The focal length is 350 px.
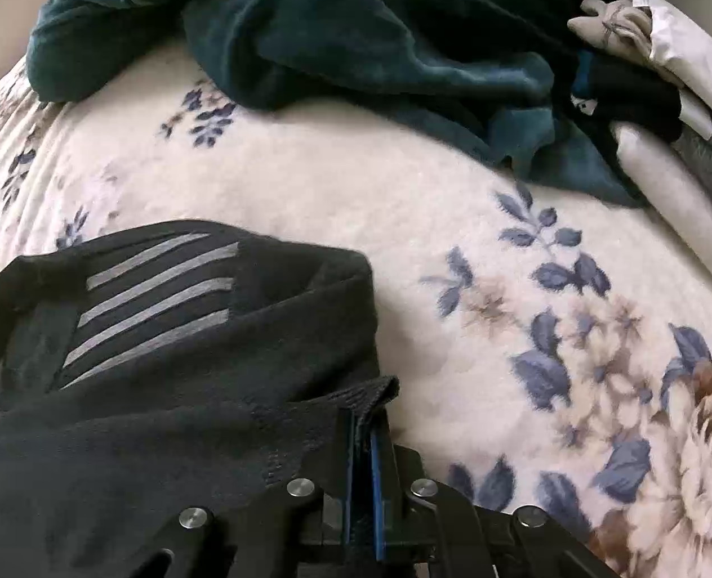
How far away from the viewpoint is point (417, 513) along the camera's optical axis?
0.061 metres

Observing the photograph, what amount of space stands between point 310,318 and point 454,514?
0.292 ft

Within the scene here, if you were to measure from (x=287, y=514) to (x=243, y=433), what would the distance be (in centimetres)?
5.6

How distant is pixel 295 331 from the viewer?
0.423ft

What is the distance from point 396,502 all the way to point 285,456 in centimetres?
5.3

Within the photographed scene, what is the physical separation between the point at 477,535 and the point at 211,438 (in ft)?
0.304

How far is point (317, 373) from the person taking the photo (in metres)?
0.123

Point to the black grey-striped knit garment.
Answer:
[139, 398]

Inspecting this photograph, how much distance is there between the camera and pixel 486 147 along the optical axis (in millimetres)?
212

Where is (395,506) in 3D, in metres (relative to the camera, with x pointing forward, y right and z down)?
(0.062, 0.008, 0.046)

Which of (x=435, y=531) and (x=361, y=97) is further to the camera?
(x=361, y=97)

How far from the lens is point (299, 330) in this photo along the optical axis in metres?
0.129

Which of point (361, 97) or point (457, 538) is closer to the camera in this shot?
point (457, 538)

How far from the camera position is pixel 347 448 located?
83 mm

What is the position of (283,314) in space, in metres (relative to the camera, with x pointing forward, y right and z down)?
(0.130, -0.028, 0.009)

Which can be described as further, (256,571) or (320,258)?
(320,258)

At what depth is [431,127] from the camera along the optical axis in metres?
0.223

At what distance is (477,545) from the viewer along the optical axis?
0.048 meters
